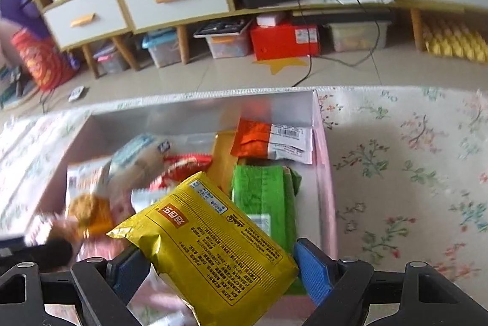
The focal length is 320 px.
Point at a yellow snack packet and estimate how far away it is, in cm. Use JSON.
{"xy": [223, 265], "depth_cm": 11.6}
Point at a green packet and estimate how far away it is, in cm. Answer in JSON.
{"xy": [263, 192], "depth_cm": 21.3}
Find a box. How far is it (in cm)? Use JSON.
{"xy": [284, 40], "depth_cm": 97.2}
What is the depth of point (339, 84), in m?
0.862
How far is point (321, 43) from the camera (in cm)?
99.1
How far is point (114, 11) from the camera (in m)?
1.002
